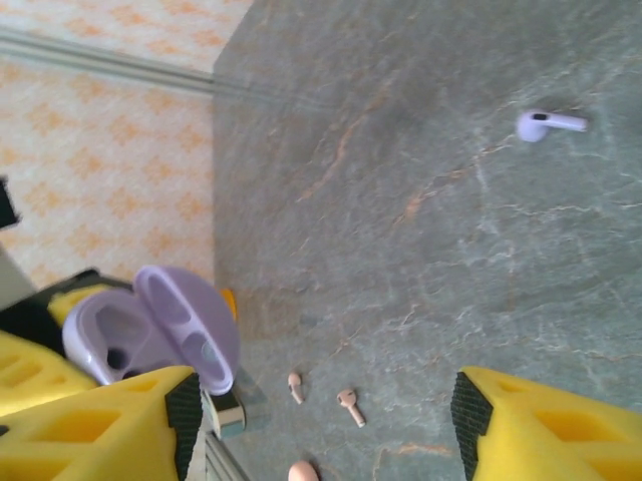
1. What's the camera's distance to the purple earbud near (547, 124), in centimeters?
Around 19.2cm.
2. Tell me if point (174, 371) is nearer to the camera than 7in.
yes
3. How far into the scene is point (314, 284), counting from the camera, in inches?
About 16.2in.
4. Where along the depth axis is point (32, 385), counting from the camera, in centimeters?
Depth: 11.5cm.
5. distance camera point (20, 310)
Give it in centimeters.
Estimated at 16.7cm.
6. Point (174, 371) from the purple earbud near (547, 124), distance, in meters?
About 0.197m, straight-line.
